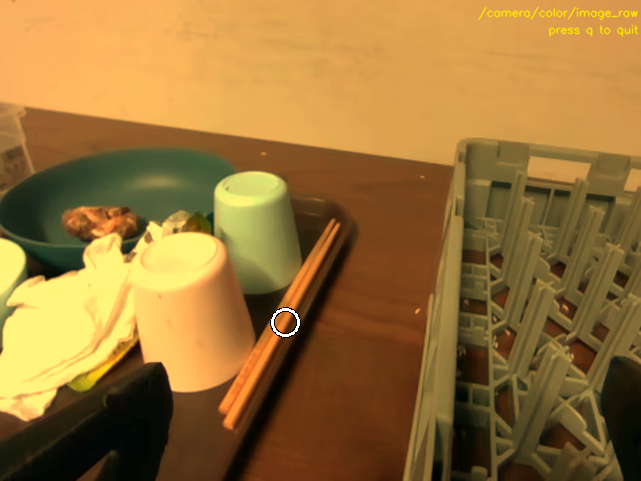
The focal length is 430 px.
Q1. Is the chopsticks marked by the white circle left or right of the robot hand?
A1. Left

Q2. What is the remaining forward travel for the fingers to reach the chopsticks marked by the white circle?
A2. 19.3 centimetres

